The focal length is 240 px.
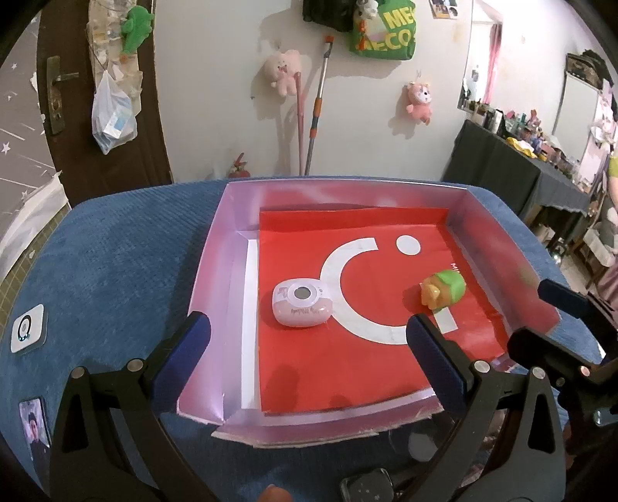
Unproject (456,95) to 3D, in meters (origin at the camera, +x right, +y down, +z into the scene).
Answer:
(0.923, -0.928, 1.032)

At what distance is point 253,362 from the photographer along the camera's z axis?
0.172 meters

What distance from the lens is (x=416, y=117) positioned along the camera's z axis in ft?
3.497

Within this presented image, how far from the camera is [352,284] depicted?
0.235 meters

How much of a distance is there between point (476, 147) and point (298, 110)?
1075 millimetres

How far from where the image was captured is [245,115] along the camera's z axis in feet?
3.610

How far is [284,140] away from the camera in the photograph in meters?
1.232

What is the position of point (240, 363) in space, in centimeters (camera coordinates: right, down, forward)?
(-5.3, 9.5, 17.0)

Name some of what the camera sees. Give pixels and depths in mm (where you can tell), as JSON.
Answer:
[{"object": "blue textured cloth", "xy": [116, 251], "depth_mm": 247}, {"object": "grey round window", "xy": [302, 293]}, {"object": "red liner", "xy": [293, 248], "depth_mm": 265}]

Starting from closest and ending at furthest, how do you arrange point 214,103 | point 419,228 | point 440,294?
1. point 440,294
2. point 419,228
3. point 214,103

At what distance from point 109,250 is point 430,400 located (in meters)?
0.404

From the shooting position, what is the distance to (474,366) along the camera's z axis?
0.197ft

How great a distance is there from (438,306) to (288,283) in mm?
146

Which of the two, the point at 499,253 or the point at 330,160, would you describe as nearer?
the point at 499,253

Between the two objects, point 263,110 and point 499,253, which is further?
point 263,110

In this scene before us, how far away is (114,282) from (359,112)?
4.276 ft

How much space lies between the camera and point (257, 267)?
0.805 feet

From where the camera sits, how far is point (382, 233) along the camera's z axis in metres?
0.288
